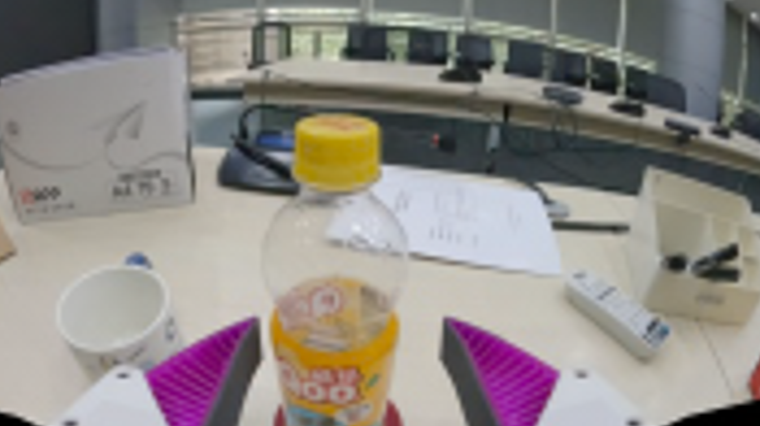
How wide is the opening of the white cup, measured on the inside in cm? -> 9.0
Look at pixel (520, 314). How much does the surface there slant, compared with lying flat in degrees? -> 0
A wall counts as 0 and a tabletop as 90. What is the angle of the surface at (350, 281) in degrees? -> 21
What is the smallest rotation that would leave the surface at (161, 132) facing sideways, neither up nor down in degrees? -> 2
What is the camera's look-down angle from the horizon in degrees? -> 28
